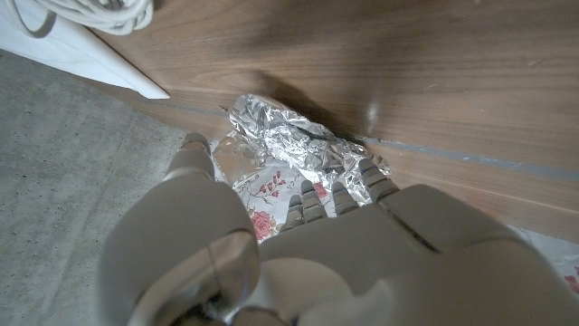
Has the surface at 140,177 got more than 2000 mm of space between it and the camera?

no

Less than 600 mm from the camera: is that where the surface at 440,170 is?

yes

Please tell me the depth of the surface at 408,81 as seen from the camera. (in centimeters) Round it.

13 cm

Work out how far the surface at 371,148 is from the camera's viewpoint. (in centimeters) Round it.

27 cm

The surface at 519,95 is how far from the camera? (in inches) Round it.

4 in

